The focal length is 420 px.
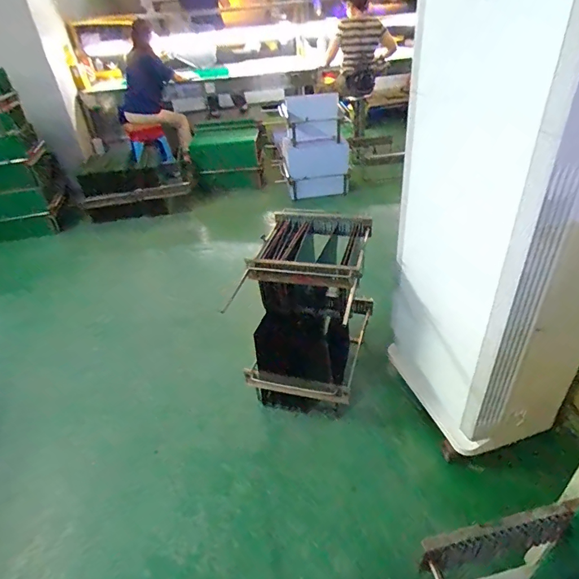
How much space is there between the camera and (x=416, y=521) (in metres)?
1.364

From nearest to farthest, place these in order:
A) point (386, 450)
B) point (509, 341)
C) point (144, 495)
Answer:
point (509, 341), point (144, 495), point (386, 450)

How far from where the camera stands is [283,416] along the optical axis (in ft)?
5.837

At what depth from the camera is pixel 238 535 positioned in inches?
53.00

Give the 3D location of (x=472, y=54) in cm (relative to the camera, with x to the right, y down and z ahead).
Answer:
(48.9, -62.5, 112.5)

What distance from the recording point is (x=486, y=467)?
1422mm

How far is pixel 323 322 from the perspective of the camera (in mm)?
1634

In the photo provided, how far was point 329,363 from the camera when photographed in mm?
1657

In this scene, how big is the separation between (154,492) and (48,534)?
0.342 m

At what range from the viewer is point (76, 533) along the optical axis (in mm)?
1371

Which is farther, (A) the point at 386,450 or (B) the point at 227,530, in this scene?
(A) the point at 386,450

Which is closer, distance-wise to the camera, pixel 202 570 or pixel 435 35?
pixel 435 35

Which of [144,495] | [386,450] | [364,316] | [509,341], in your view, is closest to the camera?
[509,341]

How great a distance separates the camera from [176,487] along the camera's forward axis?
1459 mm

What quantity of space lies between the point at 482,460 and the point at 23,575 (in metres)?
1.556

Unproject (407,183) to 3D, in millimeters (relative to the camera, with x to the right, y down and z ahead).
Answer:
(414, -370, 1466)

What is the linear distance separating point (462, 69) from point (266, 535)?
4.997 ft

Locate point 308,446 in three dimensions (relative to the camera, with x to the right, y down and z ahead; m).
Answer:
(0.083, 0.659, 1.717)

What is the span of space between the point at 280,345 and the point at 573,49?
1255mm

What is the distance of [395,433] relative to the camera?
1693 mm

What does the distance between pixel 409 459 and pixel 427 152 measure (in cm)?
112.2

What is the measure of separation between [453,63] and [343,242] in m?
0.756

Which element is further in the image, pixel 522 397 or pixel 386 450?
pixel 386 450
